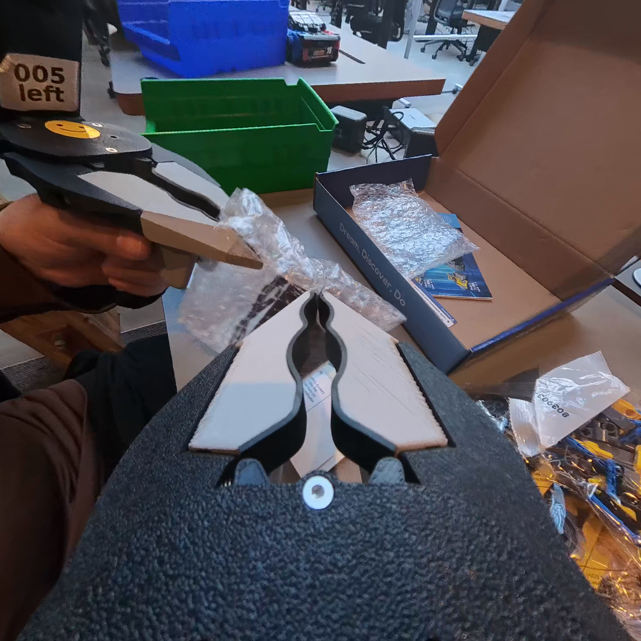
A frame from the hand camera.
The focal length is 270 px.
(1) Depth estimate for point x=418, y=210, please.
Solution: 15.9 in.
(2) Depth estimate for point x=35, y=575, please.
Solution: 8.3 in.
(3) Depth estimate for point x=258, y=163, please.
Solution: 16.3 in.
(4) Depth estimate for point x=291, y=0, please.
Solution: 134.2 in.
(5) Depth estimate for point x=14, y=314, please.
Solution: 8.8 in.
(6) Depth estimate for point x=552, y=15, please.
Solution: 13.7 in.
